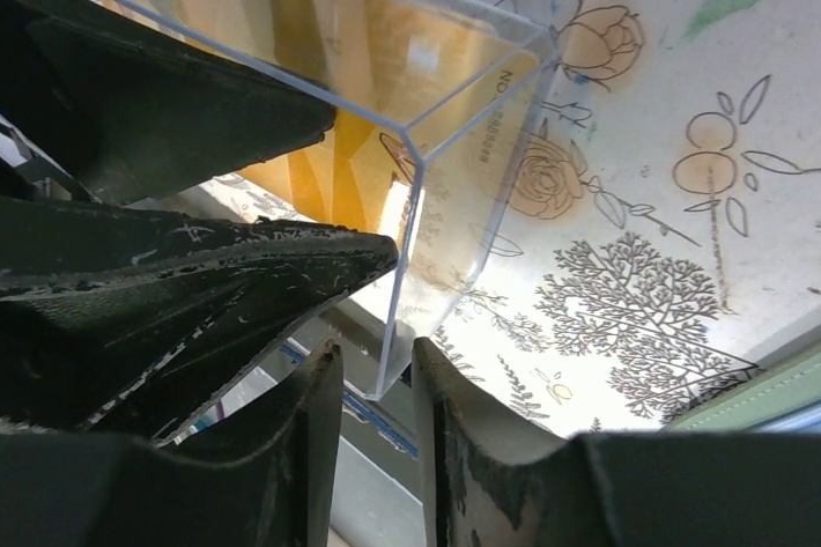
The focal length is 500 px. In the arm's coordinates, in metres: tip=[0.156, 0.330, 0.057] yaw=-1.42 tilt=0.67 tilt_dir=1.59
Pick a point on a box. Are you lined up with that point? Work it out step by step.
Box: pixel (430, 69)
Going straight down, the gripper lands at: (464, 254)
Offset right in the picture ~ -0.011 m
Offset up in the picture ~ 0.065 m
Picture right, in the arm's axes = (cos(yaw), sin(yaw)) = (cos(-1.42), sin(-1.42)) = (0.150, -0.989)
Picture up, in the arm's axes = (-sin(yaw), cos(yaw)) = (0.989, 0.150)
Move = offset right * picture right + offset up * picture up = -0.011 * (0.150, -0.989) + 0.065 * (0.989, 0.150) = (0.063, 0.021) m
New position = tip + move = (0.156, 0.330) + (0.063, 0.021) = (0.219, 0.351) m
Length of the move = sqrt(0.063**2 + 0.021**2) = 0.066 m
Lined up (within 0.02 m)? 0.066 >= 0.02, so no
